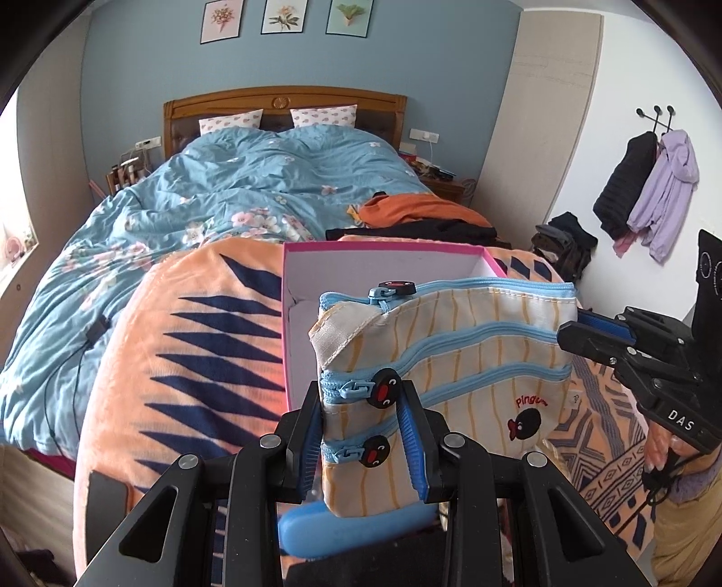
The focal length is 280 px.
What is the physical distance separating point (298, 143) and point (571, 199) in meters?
1.711

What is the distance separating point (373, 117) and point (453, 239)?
1498mm

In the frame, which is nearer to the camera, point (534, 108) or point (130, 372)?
point (130, 372)

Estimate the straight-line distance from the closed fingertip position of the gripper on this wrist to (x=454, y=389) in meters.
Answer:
0.052

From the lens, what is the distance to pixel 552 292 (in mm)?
132

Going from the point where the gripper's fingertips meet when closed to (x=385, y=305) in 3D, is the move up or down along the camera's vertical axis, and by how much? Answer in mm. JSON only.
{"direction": "up", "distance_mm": 40}

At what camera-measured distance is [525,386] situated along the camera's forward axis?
6.00 inches

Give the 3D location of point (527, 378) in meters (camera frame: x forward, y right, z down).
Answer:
(0.151, 0.104, 0.038)

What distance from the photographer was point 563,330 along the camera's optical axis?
0.130 metres

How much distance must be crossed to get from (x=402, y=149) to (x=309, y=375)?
215.0 cm

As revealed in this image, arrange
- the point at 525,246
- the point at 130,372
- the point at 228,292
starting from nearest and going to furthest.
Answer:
the point at 130,372 < the point at 228,292 < the point at 525,246

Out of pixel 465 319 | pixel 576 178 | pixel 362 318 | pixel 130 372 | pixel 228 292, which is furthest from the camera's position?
pixel 576 178

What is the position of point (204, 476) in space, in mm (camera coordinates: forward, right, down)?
(63, -47, 47)

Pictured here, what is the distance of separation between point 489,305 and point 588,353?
0.071 metres

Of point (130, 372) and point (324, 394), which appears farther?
point (130, 372)

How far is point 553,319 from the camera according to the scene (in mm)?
136

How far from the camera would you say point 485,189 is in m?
2.100

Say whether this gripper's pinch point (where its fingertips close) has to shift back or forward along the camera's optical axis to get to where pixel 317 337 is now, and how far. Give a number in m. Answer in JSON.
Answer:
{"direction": "back", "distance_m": 0.030}

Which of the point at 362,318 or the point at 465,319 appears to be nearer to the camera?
the point at 362,318

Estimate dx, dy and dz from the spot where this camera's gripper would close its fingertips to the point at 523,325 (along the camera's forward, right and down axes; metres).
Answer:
(0.015, 0.095, -0.030)

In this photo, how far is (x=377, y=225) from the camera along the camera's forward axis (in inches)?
32.74

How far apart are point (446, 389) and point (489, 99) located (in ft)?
8.393

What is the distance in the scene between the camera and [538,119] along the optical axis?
132.0cm

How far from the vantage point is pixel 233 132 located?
1291mm

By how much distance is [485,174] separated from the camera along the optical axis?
2.054 m

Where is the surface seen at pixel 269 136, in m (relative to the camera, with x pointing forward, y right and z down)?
(1.338, -0.561, -1.088)

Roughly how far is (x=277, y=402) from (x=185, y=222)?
77.0 centimetres
